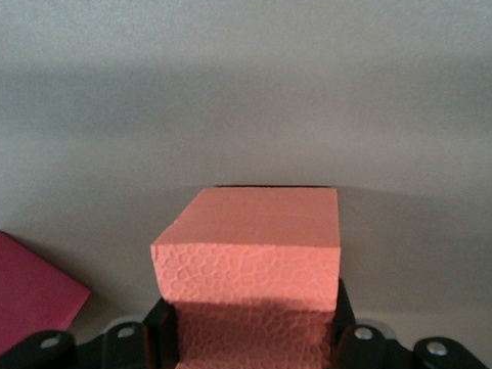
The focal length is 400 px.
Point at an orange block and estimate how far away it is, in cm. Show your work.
Position in the image: (247, 260)
Edge pixels: (162, 293), (337, 293)
Size in pixels = 337 − 162 = 175 px
True size ≈ 5.7 cm
Distance = focal length × true size ÷ size in pixels = 400 × 5.7 ÷ 175 = 13.0 cm
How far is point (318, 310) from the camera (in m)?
0.125
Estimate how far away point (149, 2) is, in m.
0.164
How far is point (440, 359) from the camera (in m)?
0.102
